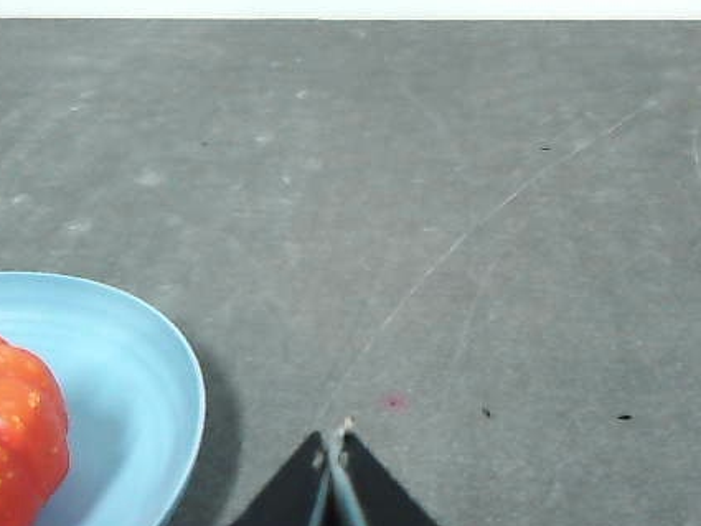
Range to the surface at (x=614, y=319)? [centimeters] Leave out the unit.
34.0
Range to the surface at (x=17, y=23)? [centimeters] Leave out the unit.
72.1
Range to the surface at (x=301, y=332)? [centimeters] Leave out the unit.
33.3
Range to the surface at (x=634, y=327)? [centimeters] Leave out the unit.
33.4
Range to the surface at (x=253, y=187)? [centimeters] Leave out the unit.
44.6
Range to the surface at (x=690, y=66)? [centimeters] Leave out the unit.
60.9
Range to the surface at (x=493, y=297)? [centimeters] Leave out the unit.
35.4
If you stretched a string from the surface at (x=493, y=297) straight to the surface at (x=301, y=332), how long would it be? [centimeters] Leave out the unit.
9.4
